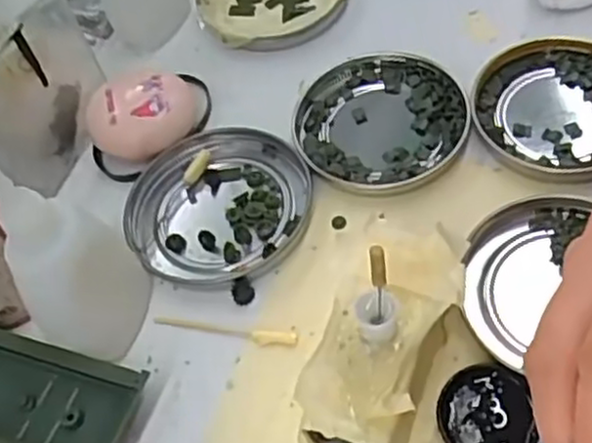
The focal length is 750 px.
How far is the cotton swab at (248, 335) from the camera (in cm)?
29.3
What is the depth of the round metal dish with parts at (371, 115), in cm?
34.4
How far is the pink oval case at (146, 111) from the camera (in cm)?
34.8
